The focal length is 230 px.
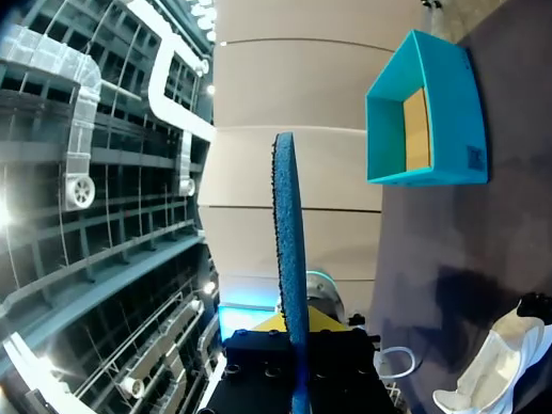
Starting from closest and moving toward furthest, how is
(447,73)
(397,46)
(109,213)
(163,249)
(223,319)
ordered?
(447,73) → (397,46) → (223,319) → (109,213) → (163,249)

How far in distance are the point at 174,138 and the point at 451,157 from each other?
20.272ft

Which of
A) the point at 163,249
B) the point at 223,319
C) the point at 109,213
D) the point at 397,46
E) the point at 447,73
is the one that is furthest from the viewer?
the point at 163,249

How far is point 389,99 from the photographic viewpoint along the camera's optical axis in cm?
61.1

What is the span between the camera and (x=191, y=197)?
6295 mm

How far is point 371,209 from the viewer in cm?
156.1

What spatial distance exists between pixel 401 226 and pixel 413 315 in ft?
0.96

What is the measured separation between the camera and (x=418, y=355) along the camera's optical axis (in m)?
0.42

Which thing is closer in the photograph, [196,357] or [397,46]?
[397,46]

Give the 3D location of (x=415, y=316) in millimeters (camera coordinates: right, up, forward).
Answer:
(390, -306, 489)

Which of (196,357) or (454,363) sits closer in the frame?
(454,363)

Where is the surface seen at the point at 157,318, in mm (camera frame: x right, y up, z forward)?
(-3090, -2703, 4607)

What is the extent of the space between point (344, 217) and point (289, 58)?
135.9cm

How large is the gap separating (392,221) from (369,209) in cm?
87.0

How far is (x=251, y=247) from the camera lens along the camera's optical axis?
6.022 ft

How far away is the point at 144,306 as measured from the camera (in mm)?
4352

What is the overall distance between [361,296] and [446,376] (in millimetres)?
1793

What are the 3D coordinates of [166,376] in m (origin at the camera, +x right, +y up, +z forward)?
(-3.198, -4.456, 4.292)

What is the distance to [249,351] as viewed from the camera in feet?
0.23

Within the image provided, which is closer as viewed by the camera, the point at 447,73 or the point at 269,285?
the point at 447,73

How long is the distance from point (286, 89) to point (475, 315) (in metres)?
1.86

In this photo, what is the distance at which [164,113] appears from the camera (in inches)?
165.06

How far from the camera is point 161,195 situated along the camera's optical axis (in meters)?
5.40
